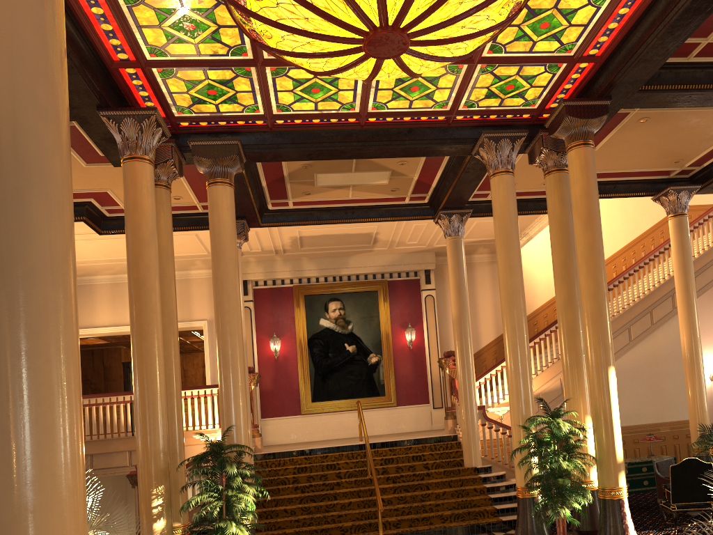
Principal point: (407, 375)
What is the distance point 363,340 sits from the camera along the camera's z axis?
16.3m

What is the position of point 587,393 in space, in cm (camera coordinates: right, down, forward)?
(259, 26, 855)

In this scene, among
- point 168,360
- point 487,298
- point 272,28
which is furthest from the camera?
point 487,298

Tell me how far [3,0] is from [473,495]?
9579 mm

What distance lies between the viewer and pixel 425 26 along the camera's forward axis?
18.4 feet

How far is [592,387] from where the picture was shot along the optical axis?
779 centimetres

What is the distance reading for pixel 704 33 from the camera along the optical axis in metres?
7.10

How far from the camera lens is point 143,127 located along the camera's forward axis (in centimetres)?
709

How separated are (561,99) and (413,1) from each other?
10.3 feet

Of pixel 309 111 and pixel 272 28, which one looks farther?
pixel 309 111

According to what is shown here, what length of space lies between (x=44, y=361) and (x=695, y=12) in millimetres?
6831

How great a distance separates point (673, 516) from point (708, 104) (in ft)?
18.8

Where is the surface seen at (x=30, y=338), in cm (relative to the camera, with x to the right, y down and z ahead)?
(-146, -14, 236)

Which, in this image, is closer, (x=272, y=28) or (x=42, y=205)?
(x=42, y=205)

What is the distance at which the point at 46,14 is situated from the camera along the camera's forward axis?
8.26 feet

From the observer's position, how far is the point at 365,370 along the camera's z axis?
53.4 feet

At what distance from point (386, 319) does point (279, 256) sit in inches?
128

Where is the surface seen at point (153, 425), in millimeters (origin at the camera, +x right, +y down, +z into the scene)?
(-2872, 573, 6956)

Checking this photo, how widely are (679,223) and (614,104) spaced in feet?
14.4

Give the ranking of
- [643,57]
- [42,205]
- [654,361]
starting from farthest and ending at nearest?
1. [654,361]
2. [643,57]
3. [42,205]

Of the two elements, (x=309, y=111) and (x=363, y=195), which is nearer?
(x=309, y=111)

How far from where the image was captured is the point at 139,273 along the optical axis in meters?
7.04

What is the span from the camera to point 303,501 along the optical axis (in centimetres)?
1069
